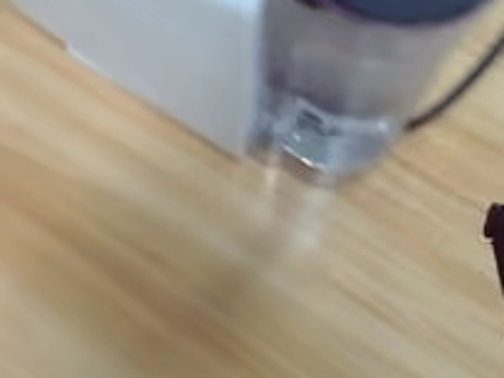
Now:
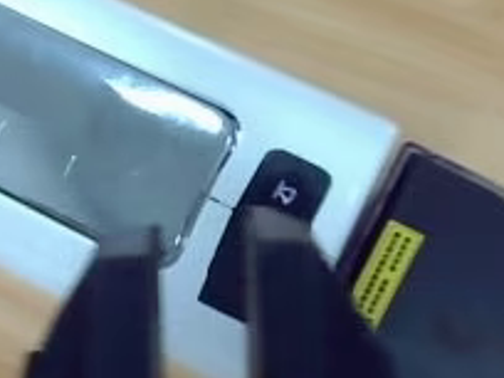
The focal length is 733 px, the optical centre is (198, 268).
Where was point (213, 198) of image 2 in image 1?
out of view
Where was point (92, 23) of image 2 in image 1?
out of view
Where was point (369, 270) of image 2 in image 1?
out of view
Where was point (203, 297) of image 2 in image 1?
out of view
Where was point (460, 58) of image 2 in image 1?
out of view
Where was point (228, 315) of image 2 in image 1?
out of view
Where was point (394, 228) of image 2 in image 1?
out of view
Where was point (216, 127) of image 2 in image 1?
out of view
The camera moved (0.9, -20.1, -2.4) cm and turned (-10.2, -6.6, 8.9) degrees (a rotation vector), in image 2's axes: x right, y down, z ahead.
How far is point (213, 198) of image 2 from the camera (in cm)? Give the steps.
Match in image 1: out of view, so can't triangulate
Estimated depth ≈ 20.4 cm
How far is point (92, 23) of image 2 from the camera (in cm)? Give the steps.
Match in image 1: out of view, so can't triangulate
Estimated depth ≈ 22.4 cm
